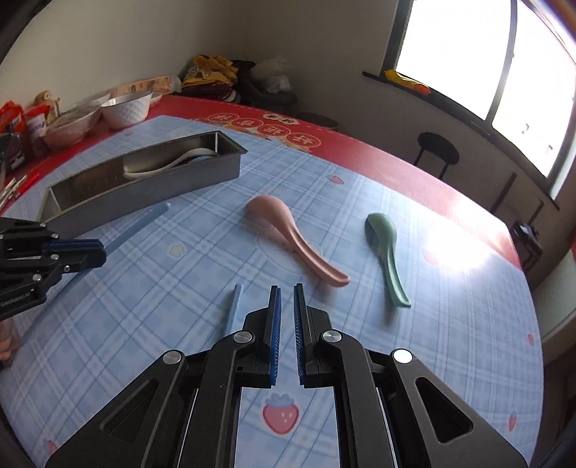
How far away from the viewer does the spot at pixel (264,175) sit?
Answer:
I'd estimate 0.312 metres.
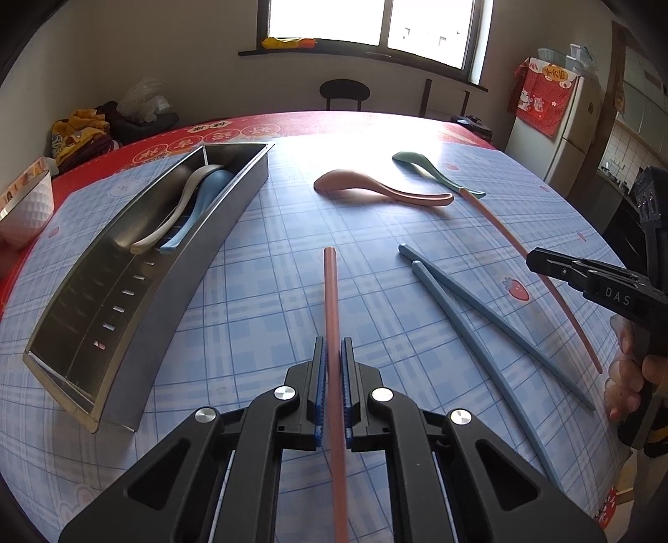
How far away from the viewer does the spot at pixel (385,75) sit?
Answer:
I'd estimate 1.047 metres.
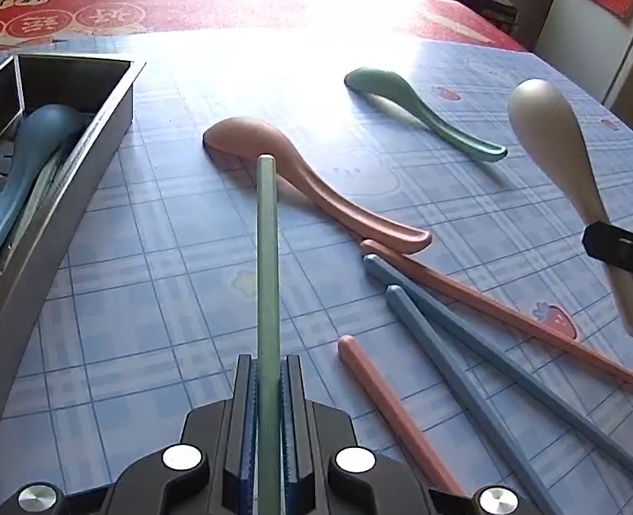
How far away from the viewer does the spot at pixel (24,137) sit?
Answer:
I'd estimate 0.212 metres.
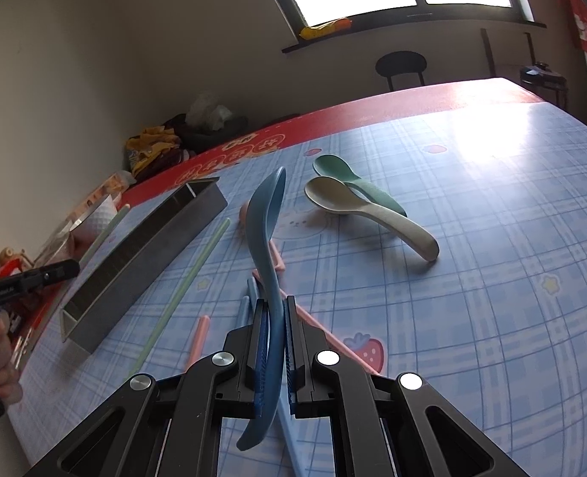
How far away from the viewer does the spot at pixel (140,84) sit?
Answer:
I'd estimate 1.098 metres.
